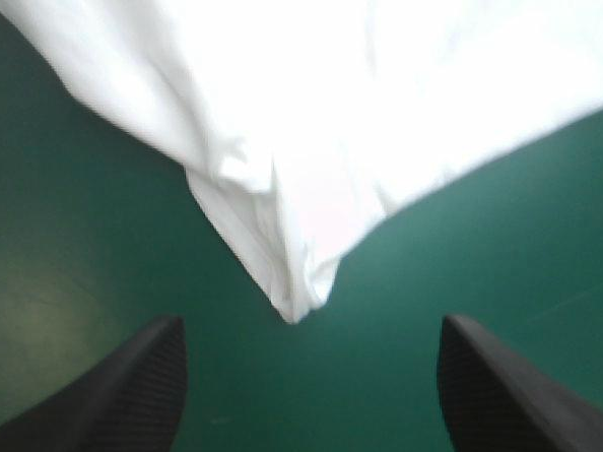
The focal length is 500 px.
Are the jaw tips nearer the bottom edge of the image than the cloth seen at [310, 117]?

Yes

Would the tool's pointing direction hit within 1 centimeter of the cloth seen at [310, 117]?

No

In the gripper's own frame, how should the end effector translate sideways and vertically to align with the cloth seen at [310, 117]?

Left: 0.1 centimeters, up: 3.5 centimeters

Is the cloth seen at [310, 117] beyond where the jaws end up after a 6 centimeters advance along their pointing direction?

Yes

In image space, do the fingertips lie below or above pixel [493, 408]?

Above

